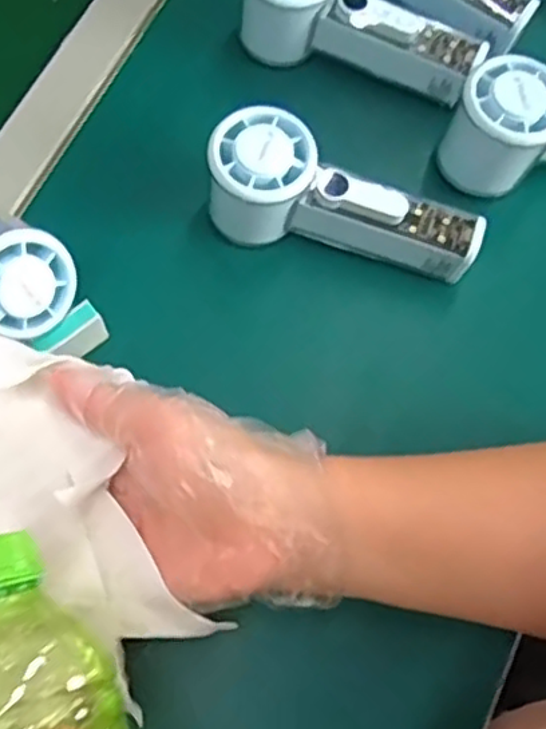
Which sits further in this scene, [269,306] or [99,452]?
[269,306]

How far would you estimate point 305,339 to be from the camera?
0.492 meters

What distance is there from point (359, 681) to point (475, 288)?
230mm

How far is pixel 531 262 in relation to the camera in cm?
47.7

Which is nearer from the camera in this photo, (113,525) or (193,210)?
(113,525)

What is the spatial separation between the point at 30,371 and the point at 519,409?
0.959 feet

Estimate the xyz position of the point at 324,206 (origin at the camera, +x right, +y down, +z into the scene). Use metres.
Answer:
(0.027, -0.085, 0.421)

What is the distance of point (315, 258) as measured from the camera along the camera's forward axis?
46.7cm

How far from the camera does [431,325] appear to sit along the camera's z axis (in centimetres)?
46.7

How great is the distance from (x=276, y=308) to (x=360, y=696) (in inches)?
9.00

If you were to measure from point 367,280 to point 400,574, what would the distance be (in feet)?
0.640

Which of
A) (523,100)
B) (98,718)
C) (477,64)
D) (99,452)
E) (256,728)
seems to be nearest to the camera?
(98,718)

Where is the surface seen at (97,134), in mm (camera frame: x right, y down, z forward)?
(-112, -145, 487)

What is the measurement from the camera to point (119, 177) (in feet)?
1.572

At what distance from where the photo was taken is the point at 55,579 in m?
0.330

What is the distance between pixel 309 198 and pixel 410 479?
166 millimetres

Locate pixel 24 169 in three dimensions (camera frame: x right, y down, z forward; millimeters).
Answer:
(-155, -122, 476)

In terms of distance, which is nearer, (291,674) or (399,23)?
(291,674)

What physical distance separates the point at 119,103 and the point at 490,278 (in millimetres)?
256

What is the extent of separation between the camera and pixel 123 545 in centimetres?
33.1

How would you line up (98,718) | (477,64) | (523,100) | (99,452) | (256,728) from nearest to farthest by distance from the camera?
1. (98,718)
2. (99,452)
3. (256,728)
4. (523,100)
5. (477,64)

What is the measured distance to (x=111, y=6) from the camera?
0.520 metres

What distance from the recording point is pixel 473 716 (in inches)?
15.28
